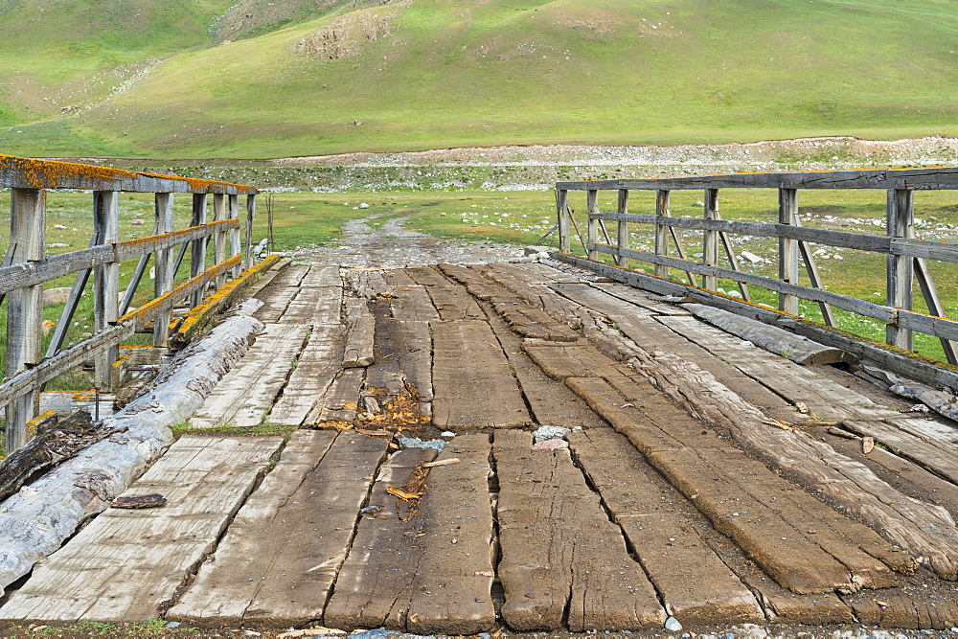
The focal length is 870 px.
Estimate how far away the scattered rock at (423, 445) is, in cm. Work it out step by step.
Endpoints: (398, 440), (447, 444)
Real span: about 26.0 cm
Apparent span = sqrt((447 - 398)^2 + (444 - 440)^2) = 49 px
Depth = focal length * real span / apparent span = 870 * 26.0 / 49 = 461.6 cm
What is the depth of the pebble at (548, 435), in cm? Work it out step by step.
Endpoints: (532, 435), (569, 430)
Real span: about 20.3 cm
Apparent span = sqrt((569 - 532)^2 + (435 - 430)^2) = 37 px
Depth = focal length * real span / apparent span = 870 * 20.3 / 37 = 477.3 cm
